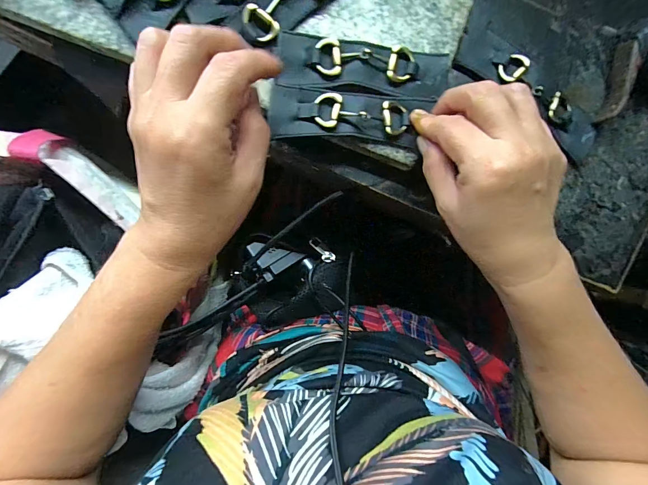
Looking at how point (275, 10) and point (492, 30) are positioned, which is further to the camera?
point (492, 30)

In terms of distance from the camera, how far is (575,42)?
283mm

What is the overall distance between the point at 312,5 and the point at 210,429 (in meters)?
0.295

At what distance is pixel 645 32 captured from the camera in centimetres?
26.0

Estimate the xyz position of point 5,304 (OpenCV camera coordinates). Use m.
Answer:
(-0.248, 0.048, 0.259)

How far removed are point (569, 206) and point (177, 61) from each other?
1.028 feet

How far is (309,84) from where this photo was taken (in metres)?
0.240

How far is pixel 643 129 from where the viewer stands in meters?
0.288

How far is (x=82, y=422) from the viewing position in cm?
21.7

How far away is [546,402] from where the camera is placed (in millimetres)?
266

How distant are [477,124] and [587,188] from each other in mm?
157

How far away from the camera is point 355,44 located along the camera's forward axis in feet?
0.787

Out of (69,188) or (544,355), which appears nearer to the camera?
(544,355)

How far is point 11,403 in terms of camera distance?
20.4 centimetres

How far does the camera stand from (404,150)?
254 millimetres

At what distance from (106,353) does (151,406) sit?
15.4cm

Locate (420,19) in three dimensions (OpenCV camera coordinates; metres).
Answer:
(0.073, -0.169, 0.252)

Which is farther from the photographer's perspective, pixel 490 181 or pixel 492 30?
pixel 492 30

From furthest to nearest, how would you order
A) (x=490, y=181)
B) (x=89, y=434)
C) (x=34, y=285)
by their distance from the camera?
(x=34, y=285) → (x=89, y=434) → (x=490, y=181)

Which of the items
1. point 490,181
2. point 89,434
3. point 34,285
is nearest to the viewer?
point 490,181

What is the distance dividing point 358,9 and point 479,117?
0.125 m

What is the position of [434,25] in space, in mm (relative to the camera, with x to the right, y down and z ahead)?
(84, -165, 253)

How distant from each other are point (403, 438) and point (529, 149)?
0.196 meters
